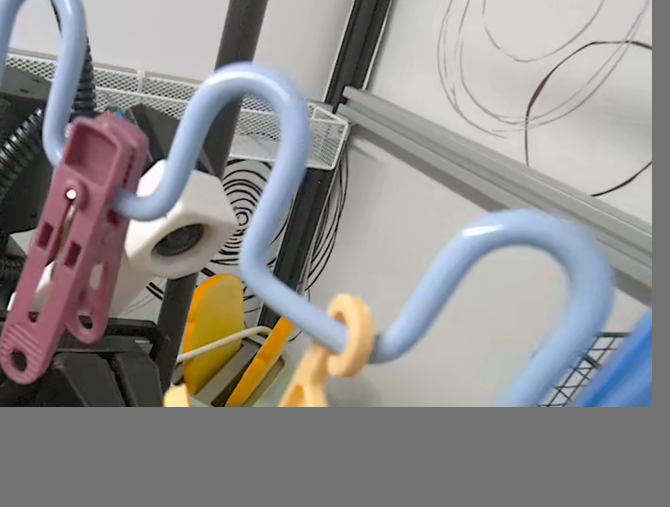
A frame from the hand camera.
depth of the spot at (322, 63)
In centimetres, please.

77.7

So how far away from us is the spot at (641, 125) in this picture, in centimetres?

52.8

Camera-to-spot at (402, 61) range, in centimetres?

74.8

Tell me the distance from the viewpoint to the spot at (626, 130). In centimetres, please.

53.5

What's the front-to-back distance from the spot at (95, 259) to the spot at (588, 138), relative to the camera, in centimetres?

45.3

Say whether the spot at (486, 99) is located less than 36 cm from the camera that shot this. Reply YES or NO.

NO

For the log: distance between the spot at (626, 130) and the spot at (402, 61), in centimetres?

27.4

